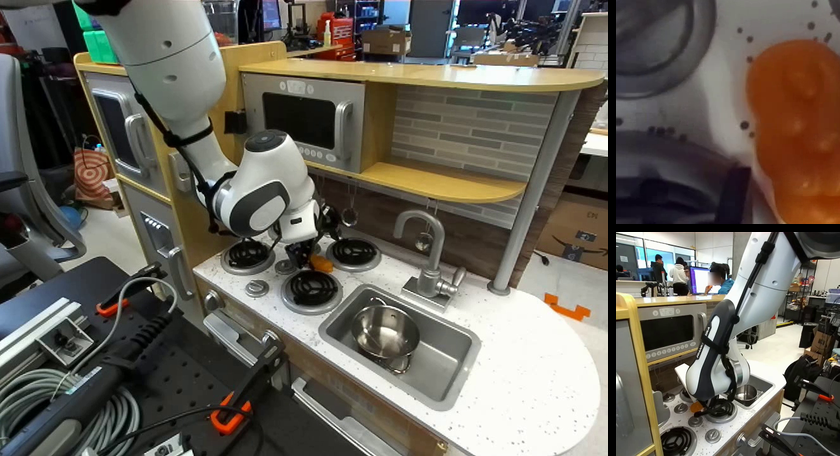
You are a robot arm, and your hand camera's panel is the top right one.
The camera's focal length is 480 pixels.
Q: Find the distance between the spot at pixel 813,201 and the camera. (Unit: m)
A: 0.18
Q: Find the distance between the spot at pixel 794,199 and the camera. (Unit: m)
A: 0.18
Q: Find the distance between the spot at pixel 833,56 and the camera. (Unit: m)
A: 0.17
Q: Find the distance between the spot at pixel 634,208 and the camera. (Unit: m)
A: 0.16
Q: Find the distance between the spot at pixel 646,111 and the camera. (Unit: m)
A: 0.17
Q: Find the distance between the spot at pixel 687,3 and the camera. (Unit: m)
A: 0.16
